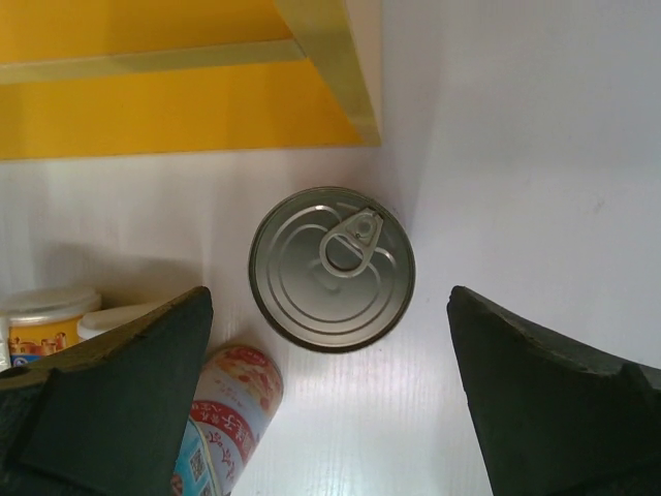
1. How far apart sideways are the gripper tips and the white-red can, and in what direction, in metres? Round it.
0.06 left
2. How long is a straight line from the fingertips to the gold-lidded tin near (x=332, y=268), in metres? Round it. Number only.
0.03
